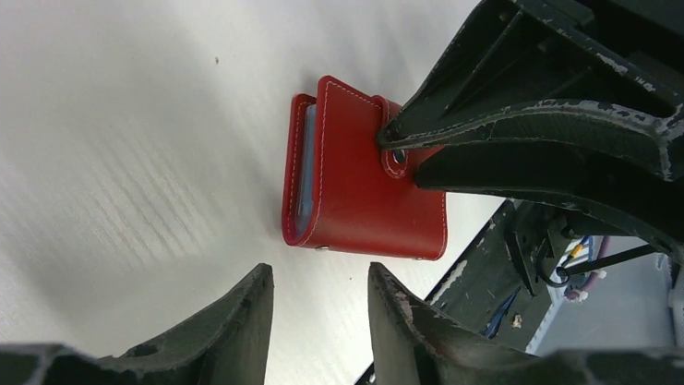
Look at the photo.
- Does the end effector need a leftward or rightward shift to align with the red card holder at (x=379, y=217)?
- right
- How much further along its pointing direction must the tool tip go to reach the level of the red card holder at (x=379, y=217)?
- 47 mm
